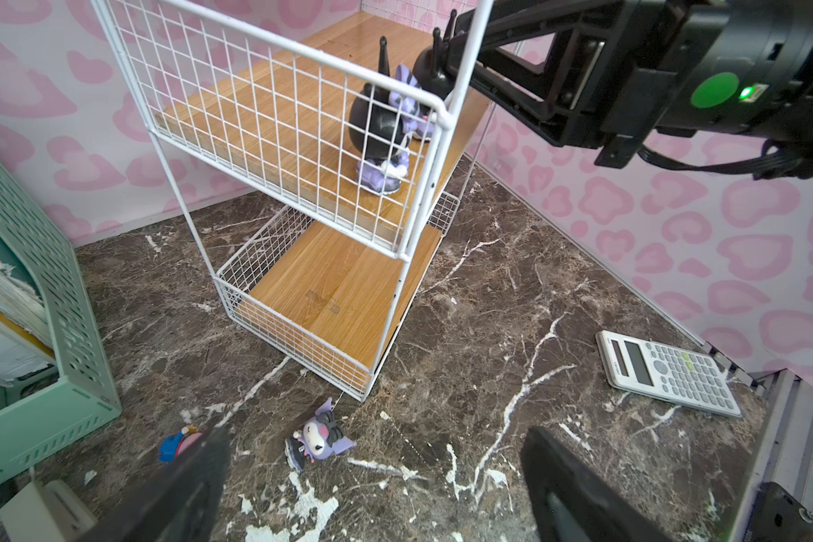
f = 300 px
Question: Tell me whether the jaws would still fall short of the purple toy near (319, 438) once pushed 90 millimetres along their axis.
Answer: Yes.

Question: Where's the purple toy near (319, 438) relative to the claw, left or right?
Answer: Left.

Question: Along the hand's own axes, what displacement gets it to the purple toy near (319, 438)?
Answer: Left 52 millimetres, then down 184 millimetres, then forward 133 millimetres.

